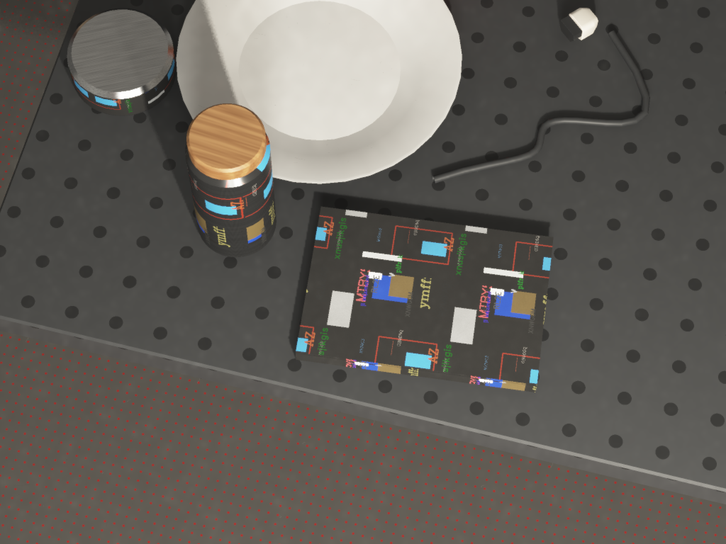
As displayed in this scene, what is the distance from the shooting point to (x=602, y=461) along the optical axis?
52.90 inches

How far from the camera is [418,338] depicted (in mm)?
1368

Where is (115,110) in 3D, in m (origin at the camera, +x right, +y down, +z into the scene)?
(-0.198, -0.129, 1.450)

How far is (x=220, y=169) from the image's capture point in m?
1.28

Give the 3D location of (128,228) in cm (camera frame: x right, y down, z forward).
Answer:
(-18.3, -3.4, 142.0)

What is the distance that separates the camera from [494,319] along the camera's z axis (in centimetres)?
137.5

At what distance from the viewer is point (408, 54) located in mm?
1481

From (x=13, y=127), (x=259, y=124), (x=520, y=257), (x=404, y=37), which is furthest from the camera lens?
(x=13, y=127)

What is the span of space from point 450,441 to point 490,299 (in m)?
0.68

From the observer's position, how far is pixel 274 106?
4.798 ft

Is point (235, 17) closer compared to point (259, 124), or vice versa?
point (259, 124)

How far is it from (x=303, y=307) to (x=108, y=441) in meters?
0.72

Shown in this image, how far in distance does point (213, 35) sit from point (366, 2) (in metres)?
0.13

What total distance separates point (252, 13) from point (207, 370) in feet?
1.02

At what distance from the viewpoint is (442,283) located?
1388mm

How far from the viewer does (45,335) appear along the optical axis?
139.7cm

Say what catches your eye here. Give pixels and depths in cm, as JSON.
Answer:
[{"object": "plate", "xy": [325, 77], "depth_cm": 147.4}, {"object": "book", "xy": [426, 299], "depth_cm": 138.2}]
